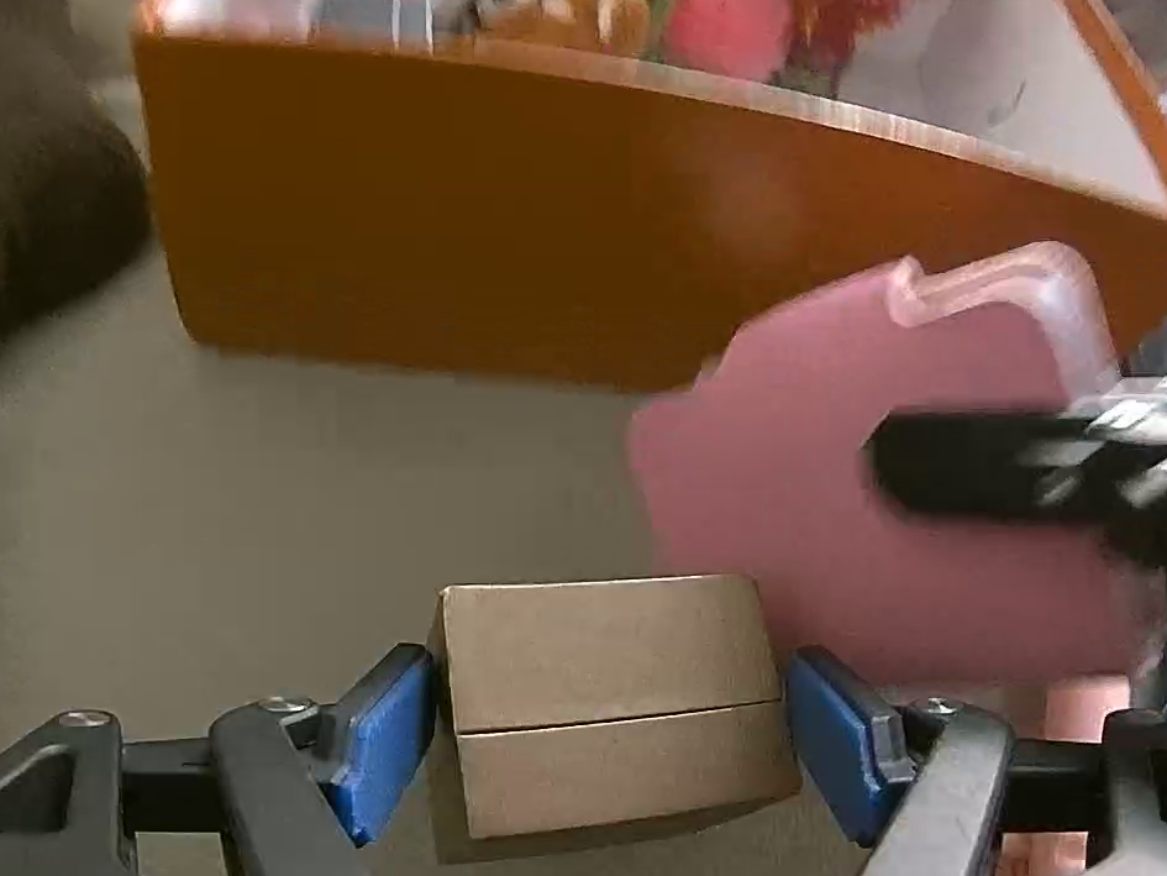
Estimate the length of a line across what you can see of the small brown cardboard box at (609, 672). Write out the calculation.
Actual span ≈ 3.8 cm
Opposite edges: (601, 582), (625, 823)
Apparent span = √((625 - 601)² + (823 - 582)²) = 242 px
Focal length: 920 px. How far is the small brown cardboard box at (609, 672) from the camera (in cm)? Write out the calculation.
Depth = focal length × actual span / apparent span = 920 × 3.8 / 242 = 14.4 cm
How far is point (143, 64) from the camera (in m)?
0.16
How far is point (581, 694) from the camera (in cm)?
13.5
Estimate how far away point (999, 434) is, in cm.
13.3
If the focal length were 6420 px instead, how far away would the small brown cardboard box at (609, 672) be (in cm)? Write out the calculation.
Depth = focal length × actual span / apparent span = 6420 × 3.8 / 242 = 100.8 cm
